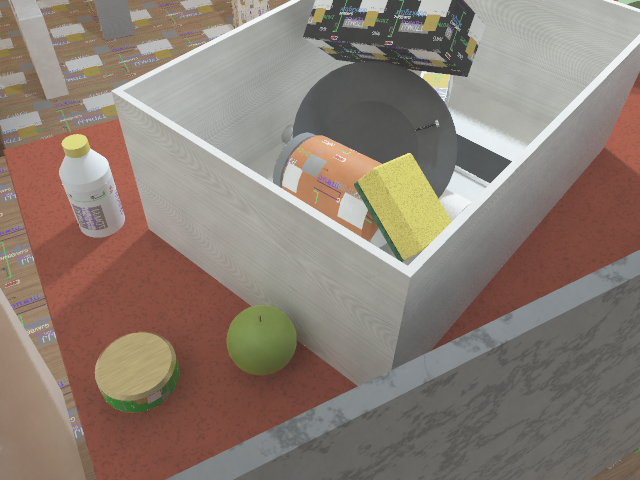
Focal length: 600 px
distance camera the sponge at (x=403, y=205) Answer: around 55.8 centimeters
Find the distance between the sponge at (x=403, y=205) and the box at (x=398, y=33). Answer: around 25.2 centimeters
Say the depth of the bottle at (x=90, y=188). Answer: around 74.9 centimeters
From this vantage point, how far off is the box at (x=398, y=33)? Answer: around 69.9 centimeters
Less than 82 centimeters from the camera: is that where the spot at (x=386, y=273) is? Answer: yes
